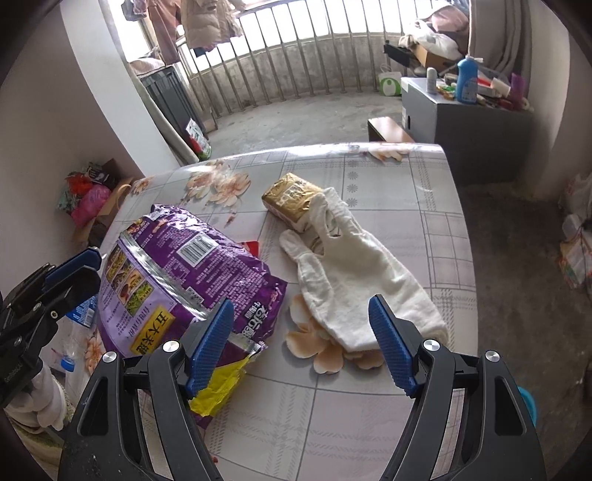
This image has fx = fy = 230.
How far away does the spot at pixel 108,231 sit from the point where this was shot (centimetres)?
38.1cm

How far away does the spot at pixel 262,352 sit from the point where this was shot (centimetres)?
18.3cm

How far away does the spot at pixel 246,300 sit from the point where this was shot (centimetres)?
17.1cm

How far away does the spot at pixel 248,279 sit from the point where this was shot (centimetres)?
18.0cm

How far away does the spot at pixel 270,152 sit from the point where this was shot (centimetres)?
36.1cm

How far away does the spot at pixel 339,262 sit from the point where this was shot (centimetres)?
21.3cm

